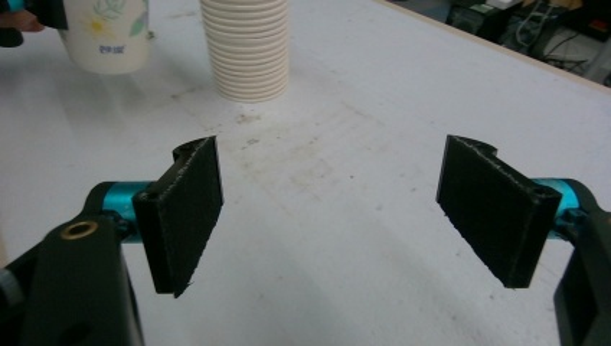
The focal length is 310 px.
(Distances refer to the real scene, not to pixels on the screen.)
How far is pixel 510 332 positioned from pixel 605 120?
26.2cm

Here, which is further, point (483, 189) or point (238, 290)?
point (238, 290)

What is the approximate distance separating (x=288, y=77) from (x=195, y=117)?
10.8 centimetres

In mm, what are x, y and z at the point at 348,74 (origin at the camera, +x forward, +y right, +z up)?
(332, 46, 104)

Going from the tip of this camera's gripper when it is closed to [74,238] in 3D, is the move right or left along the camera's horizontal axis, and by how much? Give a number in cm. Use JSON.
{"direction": "left", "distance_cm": 5.6}

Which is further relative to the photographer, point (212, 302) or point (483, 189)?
point (212, 302)

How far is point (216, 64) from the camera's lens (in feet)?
0.899

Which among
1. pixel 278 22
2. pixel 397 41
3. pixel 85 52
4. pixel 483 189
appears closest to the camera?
pixel 483 189

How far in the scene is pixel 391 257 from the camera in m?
0.186

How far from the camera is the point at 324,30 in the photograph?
408 millimetres

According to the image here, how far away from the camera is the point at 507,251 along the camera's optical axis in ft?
0.258

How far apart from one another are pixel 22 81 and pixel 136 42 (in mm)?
164

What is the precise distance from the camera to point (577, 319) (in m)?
0.062

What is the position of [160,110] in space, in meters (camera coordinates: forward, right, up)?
(0.273, -0.126, 0.055)

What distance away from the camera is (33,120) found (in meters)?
0.256

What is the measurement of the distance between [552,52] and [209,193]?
2.024 meters

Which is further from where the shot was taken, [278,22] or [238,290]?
[278,22]

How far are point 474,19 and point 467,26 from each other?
3.9 cm

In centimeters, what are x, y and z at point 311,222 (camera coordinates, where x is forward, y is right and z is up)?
(20.0, 0.4, -3.2)

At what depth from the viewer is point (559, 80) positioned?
1.143 feet

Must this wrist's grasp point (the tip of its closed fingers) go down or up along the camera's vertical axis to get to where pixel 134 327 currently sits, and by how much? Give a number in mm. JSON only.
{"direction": "down", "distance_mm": 17}

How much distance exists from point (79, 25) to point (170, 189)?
0.631 feet

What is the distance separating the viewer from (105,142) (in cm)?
24.3

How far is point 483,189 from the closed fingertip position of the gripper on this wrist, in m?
0.048

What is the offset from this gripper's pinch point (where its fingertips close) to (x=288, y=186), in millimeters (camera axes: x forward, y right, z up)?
(108, -20, -3)

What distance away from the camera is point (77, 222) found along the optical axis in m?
0.069

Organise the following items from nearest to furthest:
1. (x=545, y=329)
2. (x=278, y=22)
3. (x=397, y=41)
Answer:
(x=545, y=329)
(x=278, y=22)
(x=397, y=41)
